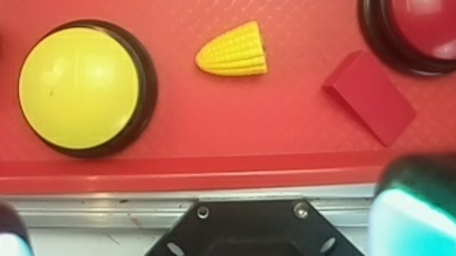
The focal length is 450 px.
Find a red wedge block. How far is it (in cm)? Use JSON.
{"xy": [370, 95], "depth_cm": 28.4}
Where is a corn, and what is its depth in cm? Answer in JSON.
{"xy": [232, 52], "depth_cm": 28.0}
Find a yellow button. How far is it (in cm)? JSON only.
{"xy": [77, 86], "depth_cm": 25.9}
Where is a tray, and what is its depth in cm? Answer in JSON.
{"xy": [245, 155], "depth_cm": 29.4}
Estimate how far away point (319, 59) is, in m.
0.298
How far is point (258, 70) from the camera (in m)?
0.279
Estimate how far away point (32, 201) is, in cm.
28.7
